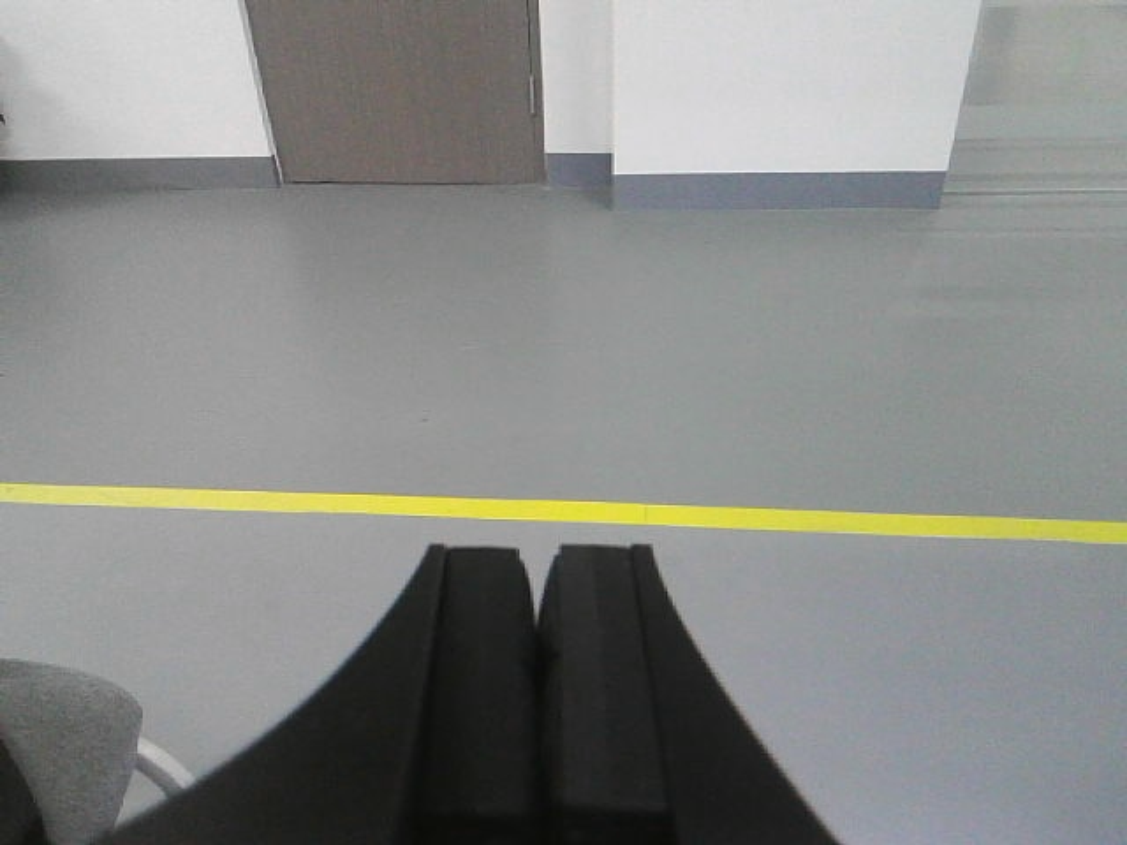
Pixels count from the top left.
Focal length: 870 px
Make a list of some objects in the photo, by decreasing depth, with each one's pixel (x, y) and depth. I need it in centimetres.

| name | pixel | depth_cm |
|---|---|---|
| brown door | [356, 90] | 284.0 |
| gray fabric chair | [71, 736] | 68.7 |

